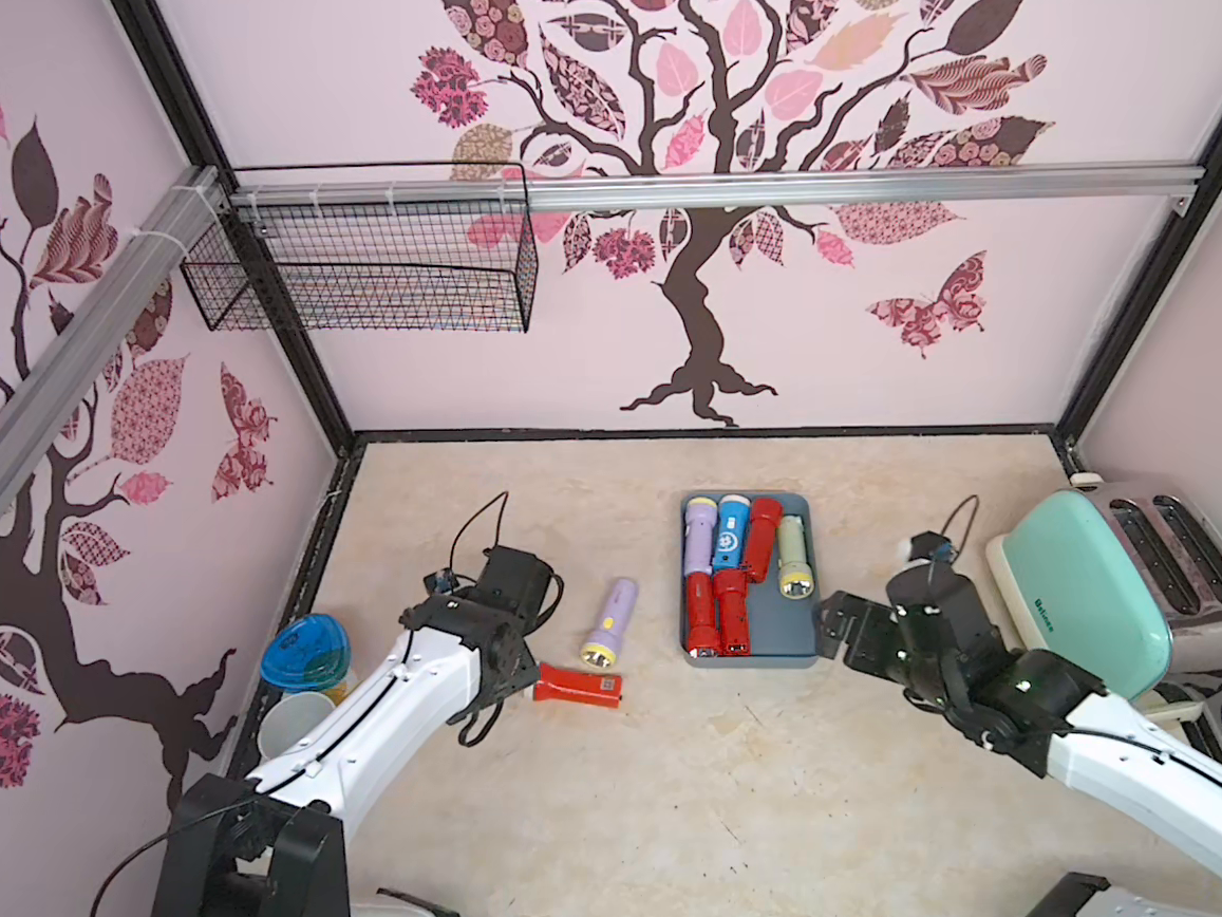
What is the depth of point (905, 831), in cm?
85.1
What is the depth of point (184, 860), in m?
0.427
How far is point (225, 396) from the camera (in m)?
0.963
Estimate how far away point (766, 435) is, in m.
1.229
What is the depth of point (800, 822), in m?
0.860
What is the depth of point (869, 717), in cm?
93.7
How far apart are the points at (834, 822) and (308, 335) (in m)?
0.967
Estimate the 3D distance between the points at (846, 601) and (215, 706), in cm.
76.6
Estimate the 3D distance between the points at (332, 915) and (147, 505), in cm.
57.8
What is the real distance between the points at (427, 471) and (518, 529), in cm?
19.6
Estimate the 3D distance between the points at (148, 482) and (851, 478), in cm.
91.3
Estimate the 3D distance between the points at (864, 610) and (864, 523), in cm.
42.5
